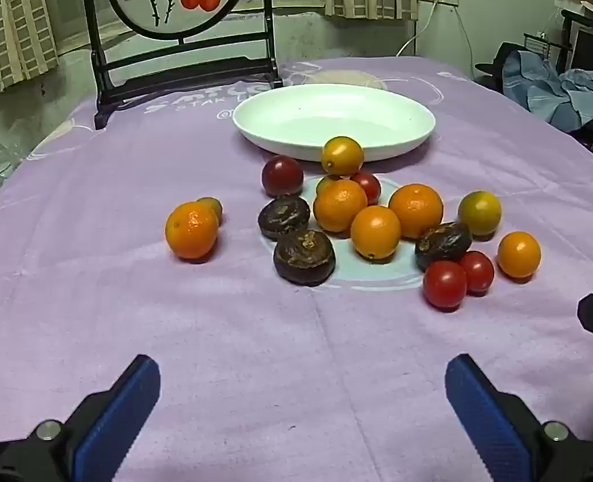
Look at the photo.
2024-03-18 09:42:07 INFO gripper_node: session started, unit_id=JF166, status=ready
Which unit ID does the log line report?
JF166
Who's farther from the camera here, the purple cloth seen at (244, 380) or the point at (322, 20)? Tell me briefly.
The point at (322, 20), I'd say.
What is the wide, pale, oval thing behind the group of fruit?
It is an empty, shallow white plate or dish.
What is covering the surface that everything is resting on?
A light purple cloth with some pale printed designs covers it.
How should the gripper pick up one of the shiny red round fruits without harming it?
Close the fingers slowly around its sides with light pressure, since it could bruise or burst if squeezed.
